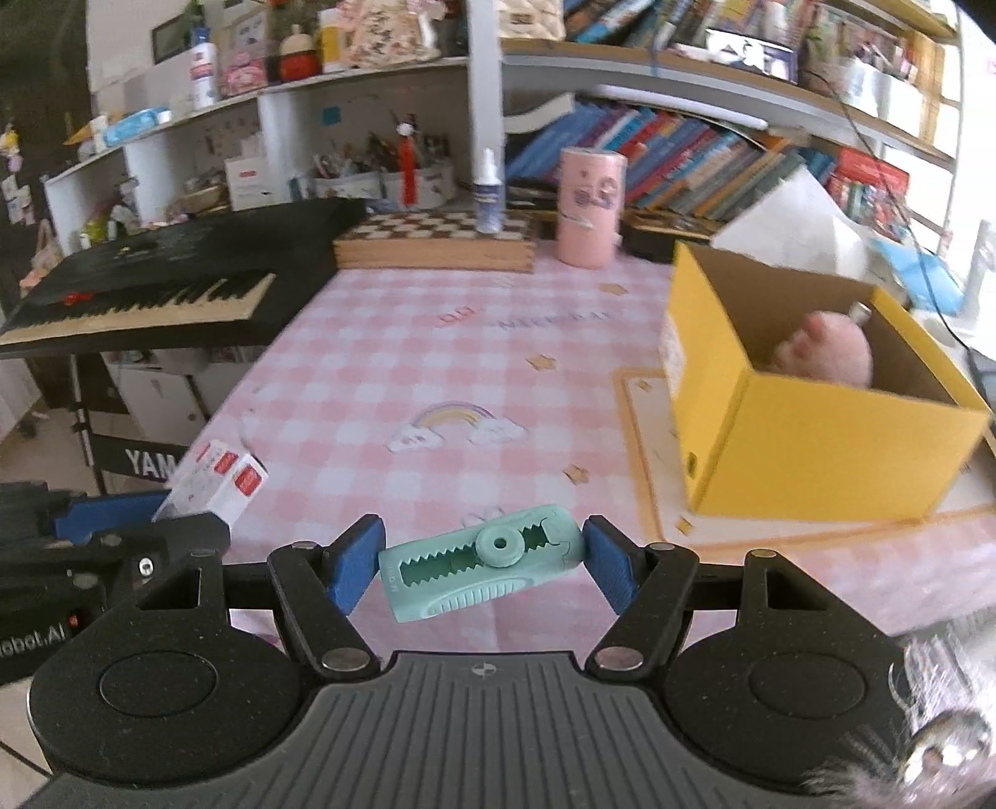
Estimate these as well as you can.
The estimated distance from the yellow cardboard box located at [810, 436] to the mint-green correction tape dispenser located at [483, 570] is 8.7in.
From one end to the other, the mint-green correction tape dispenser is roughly 2.2in.
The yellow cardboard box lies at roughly 8.8in from the camera.
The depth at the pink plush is 12.0in.
